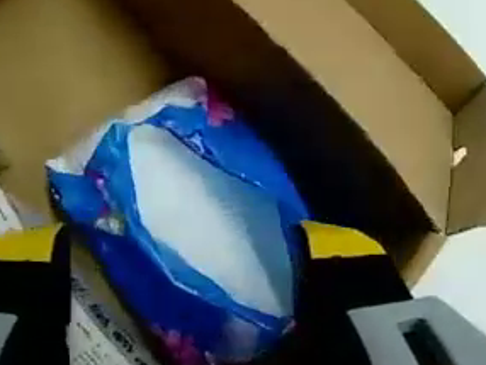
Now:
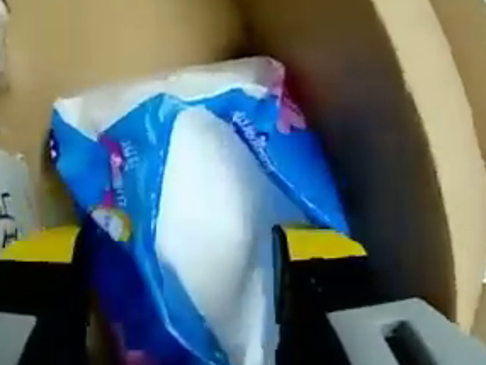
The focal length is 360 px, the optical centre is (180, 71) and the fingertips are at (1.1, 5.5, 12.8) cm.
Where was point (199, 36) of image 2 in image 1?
[135, 75]
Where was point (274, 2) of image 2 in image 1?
[181, 31]
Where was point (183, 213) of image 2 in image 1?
[160, 202]
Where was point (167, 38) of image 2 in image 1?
[110, 84]
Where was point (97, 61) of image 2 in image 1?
[65, 121]
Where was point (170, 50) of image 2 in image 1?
[115, 93]
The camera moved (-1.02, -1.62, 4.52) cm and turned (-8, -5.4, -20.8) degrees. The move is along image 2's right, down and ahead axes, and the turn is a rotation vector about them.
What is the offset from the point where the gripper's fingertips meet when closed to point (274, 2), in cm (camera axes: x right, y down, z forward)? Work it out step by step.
In image 1: (181, 31)
Lens distortion: too large to triangulate
Estimated depth ≈ 14.9 cm
Right of the camera ≈ 4.1 cm
Down from the camera ≈ -3.0 cm
Offset = (right, down, depth) - fingertips = (4.1, -3.0, 14.9) - (1.1, 5.5, 12.8) = (3.0, -8.5, 2.1) cm
If I closed now, would that point be between the fingertips? no
